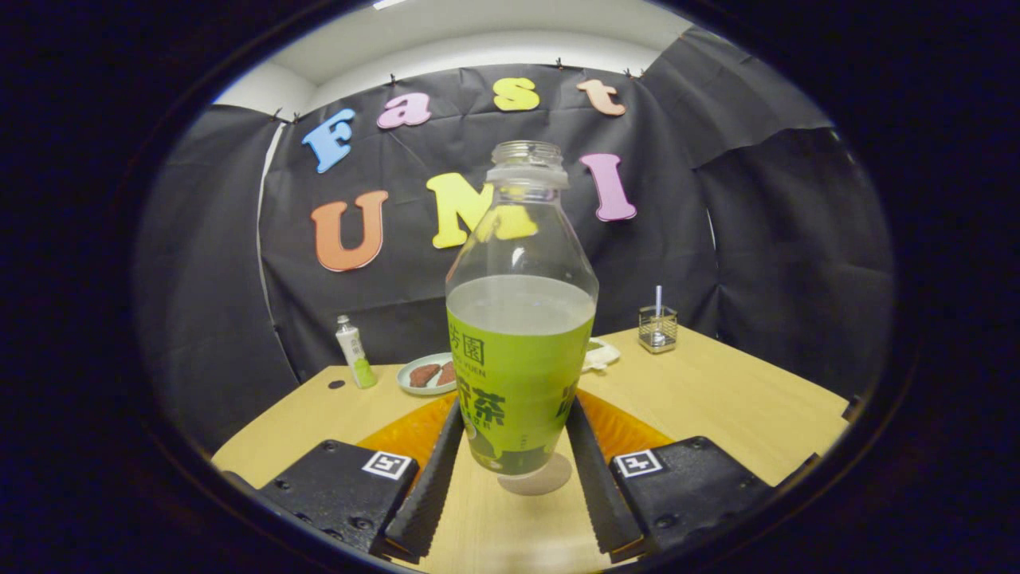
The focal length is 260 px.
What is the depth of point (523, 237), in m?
0.088
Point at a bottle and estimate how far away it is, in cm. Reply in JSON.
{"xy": [522, 284], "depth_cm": 8.4}
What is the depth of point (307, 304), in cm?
64.8
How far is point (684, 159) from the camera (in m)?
0.750
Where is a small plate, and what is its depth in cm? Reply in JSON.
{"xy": [437, 359], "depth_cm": 62.7}
